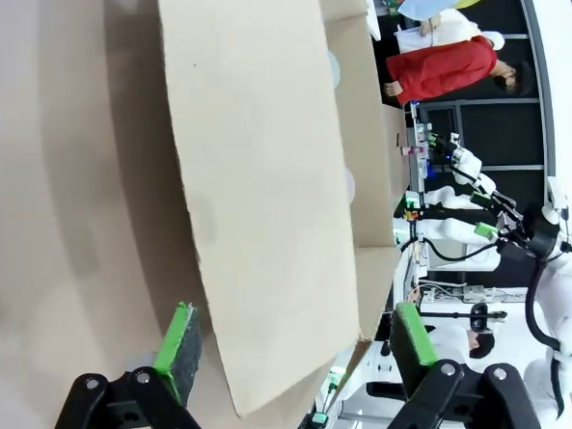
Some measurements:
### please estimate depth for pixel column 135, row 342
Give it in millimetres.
about 197 millimeters

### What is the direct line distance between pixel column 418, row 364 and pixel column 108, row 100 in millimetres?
about 208 millimeters

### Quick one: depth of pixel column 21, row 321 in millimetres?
about 130 millimeters

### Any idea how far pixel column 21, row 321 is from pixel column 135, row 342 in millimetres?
about 80 millimeters

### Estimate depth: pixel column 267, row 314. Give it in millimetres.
about 212 millimeters

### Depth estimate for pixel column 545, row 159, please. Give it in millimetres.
about 3739 millimeters

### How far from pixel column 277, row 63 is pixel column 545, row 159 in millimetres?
about 5003 millimeters

